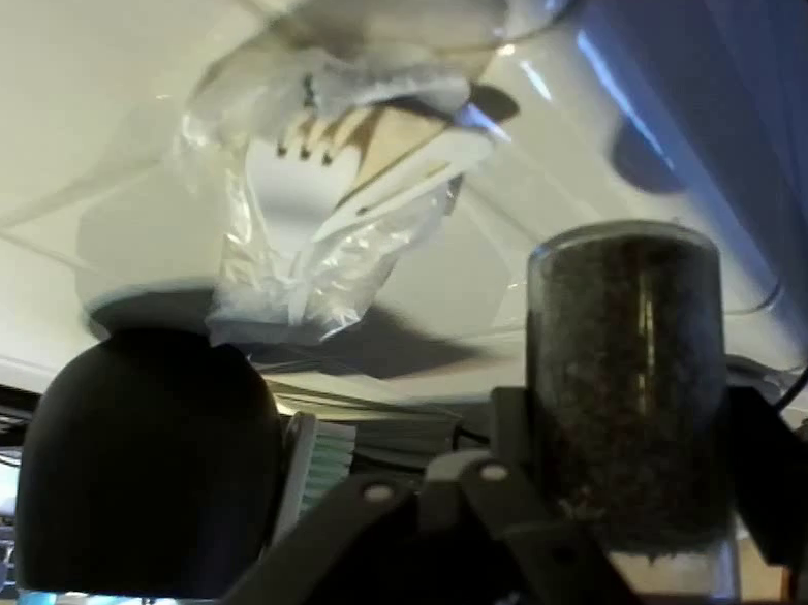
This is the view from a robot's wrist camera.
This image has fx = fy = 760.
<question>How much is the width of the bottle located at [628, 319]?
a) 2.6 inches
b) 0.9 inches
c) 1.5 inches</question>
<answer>c</answer>
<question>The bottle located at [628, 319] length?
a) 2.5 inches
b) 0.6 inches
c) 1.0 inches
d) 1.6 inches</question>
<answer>a</answer>
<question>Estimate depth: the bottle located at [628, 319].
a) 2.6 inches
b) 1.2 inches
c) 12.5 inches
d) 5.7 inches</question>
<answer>d</answer>
